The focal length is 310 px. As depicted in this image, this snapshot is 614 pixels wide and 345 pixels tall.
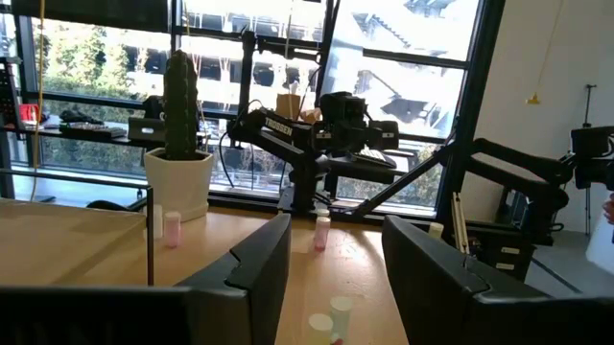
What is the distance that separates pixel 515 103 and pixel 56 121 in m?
3.309

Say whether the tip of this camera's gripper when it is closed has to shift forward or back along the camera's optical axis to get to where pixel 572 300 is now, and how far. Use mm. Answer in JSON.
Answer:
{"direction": "back", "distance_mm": 72}

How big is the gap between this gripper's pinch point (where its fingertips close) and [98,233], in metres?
0.280

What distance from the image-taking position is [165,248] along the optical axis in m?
0.560

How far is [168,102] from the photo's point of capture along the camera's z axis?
2.140 feet

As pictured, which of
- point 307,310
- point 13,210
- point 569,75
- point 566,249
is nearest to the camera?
point 13,210

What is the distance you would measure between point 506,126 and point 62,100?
331.2 cm

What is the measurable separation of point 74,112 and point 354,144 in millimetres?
2480

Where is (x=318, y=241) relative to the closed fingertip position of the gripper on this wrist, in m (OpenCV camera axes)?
(0.009, 0.117, 0.526)

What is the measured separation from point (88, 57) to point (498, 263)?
8.802ft

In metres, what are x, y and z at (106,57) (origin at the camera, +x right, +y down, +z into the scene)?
(-1.439, -0.831, 2.169)

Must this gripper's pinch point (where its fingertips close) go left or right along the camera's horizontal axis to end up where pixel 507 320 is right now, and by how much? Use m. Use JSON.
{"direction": "right", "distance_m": 0.020}

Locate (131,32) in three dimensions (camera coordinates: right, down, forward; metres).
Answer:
(-1.230, -0.993, 2.125)

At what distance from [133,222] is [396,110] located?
221.1 cm

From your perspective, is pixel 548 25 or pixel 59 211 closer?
pixel 59 211

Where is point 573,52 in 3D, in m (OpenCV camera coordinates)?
(1.924, -0.902, 2.243)

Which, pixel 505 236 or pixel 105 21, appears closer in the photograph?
pixel 505 236

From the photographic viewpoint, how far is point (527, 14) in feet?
7.163

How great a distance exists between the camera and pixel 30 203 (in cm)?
34.0

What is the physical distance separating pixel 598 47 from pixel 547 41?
1.222ft

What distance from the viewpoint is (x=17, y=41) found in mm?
1770

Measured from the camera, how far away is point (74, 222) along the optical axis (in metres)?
0.307

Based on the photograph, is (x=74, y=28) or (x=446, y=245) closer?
(x=446, y=245)

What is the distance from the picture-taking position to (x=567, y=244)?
258.6 centimetres

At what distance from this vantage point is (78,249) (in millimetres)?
260

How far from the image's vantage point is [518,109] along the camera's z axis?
2343mm

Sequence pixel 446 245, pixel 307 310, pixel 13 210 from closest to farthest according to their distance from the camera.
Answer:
pixel 446 245 < pixel 13 210 < pixel 307 310
